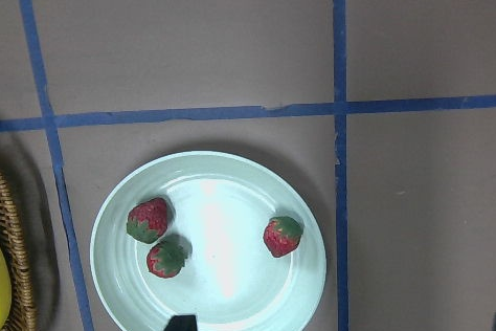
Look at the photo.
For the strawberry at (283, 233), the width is three centimetres.
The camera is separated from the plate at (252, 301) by forty-four centimetres.
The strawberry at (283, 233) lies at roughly thirty-nine centimetres from the camera.
